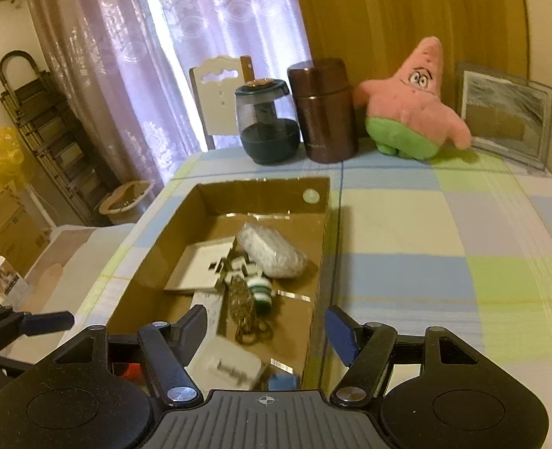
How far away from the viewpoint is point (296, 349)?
269mm

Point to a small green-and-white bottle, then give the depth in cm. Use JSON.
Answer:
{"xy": [259, 289], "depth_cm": 30.6}

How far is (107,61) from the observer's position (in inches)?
52.00

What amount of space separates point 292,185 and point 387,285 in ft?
0.636

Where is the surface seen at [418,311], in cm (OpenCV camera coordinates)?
(15.1, 9.0, 26.9)

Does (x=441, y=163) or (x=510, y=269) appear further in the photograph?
(x=441, y=163)

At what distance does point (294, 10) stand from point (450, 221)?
1215 millimetres

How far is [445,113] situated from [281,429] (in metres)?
0.526

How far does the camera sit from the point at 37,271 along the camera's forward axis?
95.9 cm

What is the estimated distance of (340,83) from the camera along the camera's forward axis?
0.458 meters

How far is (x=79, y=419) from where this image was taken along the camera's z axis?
0.124ft

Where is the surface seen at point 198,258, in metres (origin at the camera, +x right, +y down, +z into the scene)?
(-0.108, 0.046, 0.390)

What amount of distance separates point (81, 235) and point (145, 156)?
83.9cm

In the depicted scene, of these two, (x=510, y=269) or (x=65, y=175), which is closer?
(x=510, y=269)

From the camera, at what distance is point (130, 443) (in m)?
0.036

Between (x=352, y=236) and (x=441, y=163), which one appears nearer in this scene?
(x=352, y=236)

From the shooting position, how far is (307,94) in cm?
47.5

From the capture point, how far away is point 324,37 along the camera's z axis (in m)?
0.474
